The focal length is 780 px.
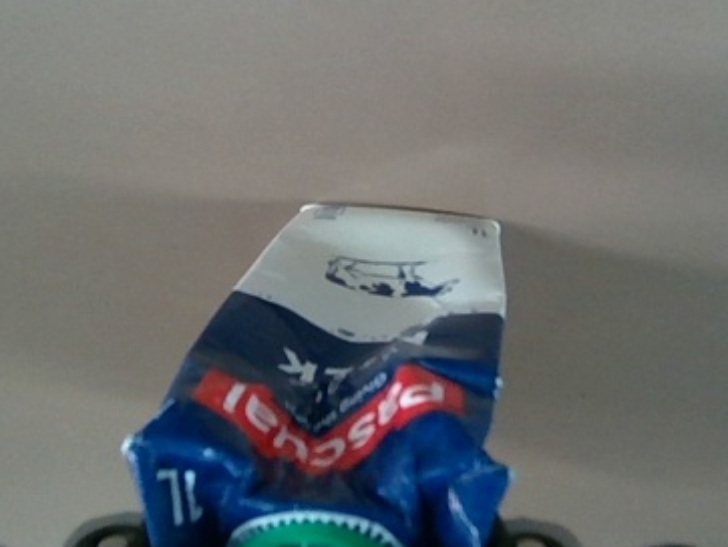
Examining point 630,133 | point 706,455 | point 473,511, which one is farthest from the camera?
point 706,455

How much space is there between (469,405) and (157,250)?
0.570 ft

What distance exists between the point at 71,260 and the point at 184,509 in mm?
199

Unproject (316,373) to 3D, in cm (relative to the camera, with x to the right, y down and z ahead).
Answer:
(-1.2, 2.5, 19.9)

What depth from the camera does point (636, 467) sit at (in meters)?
0.325

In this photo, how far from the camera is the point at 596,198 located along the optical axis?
11.05 inches

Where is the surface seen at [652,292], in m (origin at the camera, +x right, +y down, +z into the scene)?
(0.109, 0.007, 0.293)

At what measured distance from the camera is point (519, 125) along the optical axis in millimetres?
273

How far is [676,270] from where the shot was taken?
0.288m

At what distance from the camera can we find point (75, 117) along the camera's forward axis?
29.4 centimetres

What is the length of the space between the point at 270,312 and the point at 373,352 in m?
0.036

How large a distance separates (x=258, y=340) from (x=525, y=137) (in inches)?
5.02

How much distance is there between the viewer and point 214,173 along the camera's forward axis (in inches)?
11.64

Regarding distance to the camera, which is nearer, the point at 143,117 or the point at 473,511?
the point at 473,511

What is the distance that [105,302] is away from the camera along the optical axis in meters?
0.325

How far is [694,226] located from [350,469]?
7.06 inches

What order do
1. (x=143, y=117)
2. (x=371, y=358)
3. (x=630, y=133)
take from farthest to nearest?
(x=143, y=117) → (x=630, y=133) → (x=371, y=358)

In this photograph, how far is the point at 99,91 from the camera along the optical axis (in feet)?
0.946

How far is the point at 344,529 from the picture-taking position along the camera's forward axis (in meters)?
0.143

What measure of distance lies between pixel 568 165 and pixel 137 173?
16.2cm

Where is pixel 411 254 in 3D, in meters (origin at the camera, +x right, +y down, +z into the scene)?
(0.016, -0.007, 0.257)

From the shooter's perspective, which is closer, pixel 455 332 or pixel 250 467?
pixel 250 467

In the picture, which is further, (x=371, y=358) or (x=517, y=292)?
(x=517, y=292)
